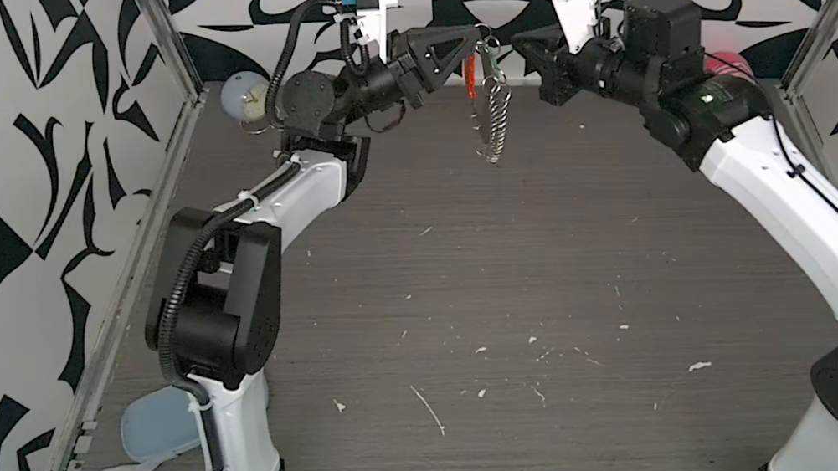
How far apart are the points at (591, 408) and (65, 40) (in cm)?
89.7
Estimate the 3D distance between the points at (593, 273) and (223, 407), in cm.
59.1
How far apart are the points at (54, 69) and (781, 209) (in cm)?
91.9
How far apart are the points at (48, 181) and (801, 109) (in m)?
1.316
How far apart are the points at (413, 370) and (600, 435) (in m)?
0.264
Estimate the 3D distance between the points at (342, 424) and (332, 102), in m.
0.460
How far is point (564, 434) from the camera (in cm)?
83.8
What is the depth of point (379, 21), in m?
0.686
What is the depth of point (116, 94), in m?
1.040
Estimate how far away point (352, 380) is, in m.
0.880
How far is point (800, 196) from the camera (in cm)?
51.2
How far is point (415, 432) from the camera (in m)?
0.836
